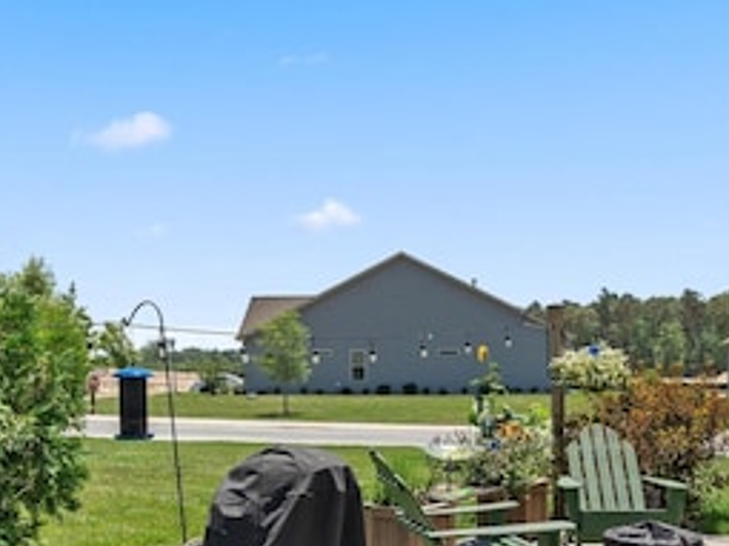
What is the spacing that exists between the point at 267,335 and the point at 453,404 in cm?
849

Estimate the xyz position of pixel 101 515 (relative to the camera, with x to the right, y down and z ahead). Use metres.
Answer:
(-3.15, 2.95, 9.89)

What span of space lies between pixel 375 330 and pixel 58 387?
3627 centimetres

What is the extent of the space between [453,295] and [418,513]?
3575cm

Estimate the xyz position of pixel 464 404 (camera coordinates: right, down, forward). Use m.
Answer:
(3.76, 4.98, 30.85)

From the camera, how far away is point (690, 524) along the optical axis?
7864mm

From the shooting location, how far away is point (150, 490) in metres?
11.8

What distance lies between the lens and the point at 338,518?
3755mm

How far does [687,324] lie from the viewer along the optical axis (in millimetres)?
71121

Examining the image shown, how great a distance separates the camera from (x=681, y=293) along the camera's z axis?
74.2 metres

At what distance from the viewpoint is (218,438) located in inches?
779

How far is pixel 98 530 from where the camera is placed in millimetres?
8983

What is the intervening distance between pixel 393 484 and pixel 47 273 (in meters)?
17.5

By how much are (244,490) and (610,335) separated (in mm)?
69688

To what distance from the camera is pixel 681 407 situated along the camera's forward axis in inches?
314

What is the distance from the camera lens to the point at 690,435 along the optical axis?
7907 mm

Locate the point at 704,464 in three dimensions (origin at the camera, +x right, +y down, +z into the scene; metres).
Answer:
(3.41, 1.93, 8.15)
